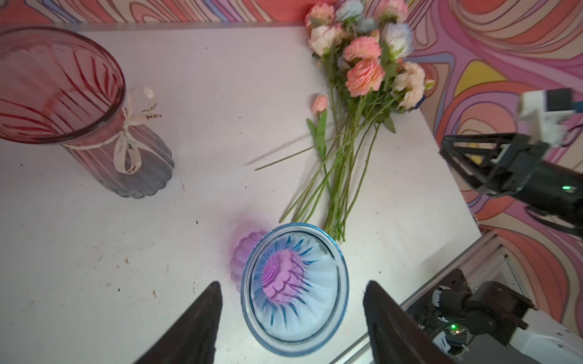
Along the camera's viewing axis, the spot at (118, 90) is 7.0 inches out.
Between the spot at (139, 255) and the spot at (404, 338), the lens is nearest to the spot at (404, 338).
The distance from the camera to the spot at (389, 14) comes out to 19.0 inches.
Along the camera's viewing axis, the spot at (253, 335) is 6.3 inches out.
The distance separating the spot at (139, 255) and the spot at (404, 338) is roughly 15.3 inches.
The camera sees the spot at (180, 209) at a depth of 14.1 inches.
